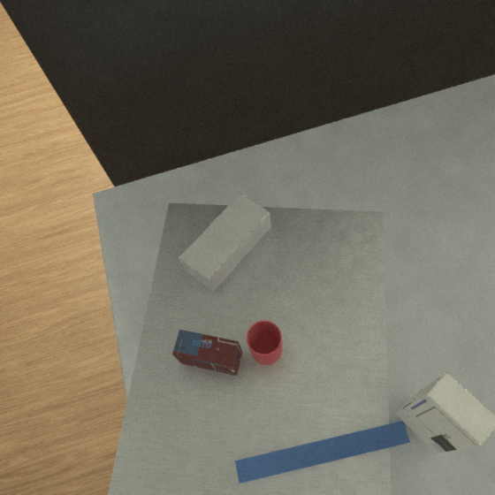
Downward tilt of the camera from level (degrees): 63 degrees
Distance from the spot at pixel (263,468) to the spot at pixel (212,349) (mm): 119 millimetres
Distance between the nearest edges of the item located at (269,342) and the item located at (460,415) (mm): 122 millimetres
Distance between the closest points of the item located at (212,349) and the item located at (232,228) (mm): 59 millimetres
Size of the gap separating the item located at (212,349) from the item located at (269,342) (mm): 8 millimetres
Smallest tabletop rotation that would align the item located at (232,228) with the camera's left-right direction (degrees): 50 degrees
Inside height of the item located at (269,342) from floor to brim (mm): 44 millimetres
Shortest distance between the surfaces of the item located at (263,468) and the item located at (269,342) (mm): 81 millimetres
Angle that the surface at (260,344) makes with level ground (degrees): 1 degree
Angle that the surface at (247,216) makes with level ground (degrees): 0 degrees
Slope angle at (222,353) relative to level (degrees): 0 degrees
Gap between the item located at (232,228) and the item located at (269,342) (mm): 71 millimetres
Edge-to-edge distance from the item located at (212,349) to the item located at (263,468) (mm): 78 millimetres
